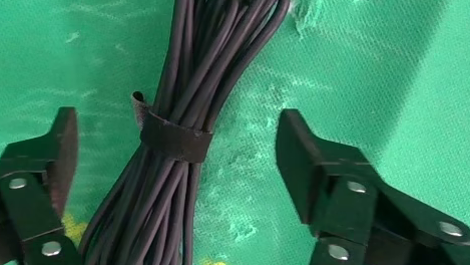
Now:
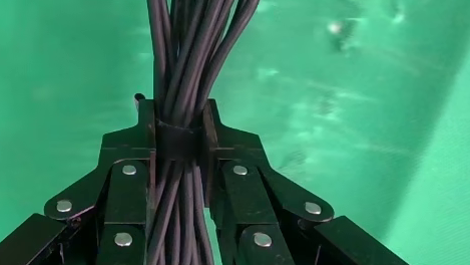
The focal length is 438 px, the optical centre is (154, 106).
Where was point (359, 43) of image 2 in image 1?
[315, 24]
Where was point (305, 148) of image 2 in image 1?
[255, 141]
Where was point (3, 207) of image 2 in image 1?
out of view
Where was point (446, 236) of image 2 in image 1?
hidden
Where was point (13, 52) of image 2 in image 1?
out of view
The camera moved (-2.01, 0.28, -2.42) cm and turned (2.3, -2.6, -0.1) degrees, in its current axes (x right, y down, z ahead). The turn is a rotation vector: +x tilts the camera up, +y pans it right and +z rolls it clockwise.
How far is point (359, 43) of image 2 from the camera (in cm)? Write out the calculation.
Same point in image 1: (315, 24)
Lens distortion: small
With the camera's turn undone = (315, 24) rotated by (-2.3, 2.6, 0.1) degrees = (337, 41)
Disparity in x = 337 - 359 = -22 px
Pixels from centre = 337 - 154 = 183 px
Depth = (focal length * move right - pixels from centre * move ahead) / disparity = (438 * (-2.01) - 183 * (-2.42)) / (-22) = (-880.38 - (-442.86)) / (-22) = -437.52 / (-22) = 19.9 cm
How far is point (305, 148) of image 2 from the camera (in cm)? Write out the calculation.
Same point in image 1: (255, 141)
Lens distortion: small
With the camera's turn undone = (255, 141) rotated by (-2.3, 2.6, 0.1) degrees = (277, 159)
Disparity in x = 277 - 305 = -28 px
Pixels from centre = 277 - 154 = 123 px
Depth = (focal length * move right - pixels from centre * move ahead) / disparity = (438 * (-2.01) - 123 * (-2.42)) / (-28) = (-880.38 - (-297.66)) / (-28) = -582.72 / (-28) = 20.8 cm
